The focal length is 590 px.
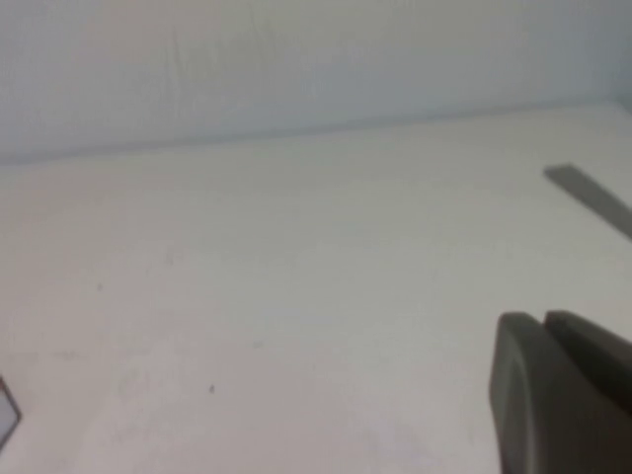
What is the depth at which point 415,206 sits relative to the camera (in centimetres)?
56.0

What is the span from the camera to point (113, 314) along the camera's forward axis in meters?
0.445

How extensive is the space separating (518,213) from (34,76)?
50.6 cm

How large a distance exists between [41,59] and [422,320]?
0.477 m

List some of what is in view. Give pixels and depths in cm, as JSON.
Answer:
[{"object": "thin grey strip", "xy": [591, 198], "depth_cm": 54.9}]

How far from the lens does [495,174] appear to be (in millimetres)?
611

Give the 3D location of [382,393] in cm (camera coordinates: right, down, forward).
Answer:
(4.3, 8.4, 35.3)

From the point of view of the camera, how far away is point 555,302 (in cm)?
41.7

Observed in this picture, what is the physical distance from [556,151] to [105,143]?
0.500 meters

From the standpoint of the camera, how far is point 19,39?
60.1 centimetres

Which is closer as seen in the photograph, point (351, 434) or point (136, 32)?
point (351, 434)

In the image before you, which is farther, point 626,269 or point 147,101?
point 147,101

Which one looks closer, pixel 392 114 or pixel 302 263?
pixel 302 263

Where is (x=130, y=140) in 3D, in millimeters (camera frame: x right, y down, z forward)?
(-206, -128, 682)

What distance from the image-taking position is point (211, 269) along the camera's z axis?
0.488 m

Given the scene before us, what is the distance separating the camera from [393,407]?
1.122 feet

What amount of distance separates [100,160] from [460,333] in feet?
1.665

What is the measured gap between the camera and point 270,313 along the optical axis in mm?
432
